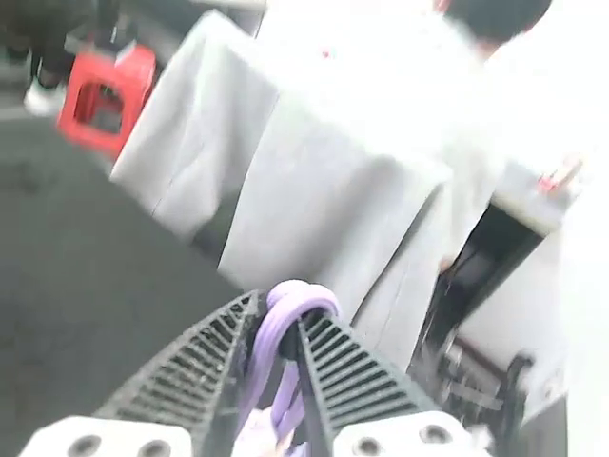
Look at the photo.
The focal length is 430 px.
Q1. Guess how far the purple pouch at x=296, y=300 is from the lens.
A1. 126 millimetres.

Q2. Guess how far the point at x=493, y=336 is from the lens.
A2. 1765 millimetres.

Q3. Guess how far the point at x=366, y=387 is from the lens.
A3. 98 millimetres.

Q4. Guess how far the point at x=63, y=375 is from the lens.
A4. 414 millimetres.

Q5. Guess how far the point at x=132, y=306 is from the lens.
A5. 504 millimetres.

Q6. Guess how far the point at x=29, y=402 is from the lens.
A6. 384 millimetres.

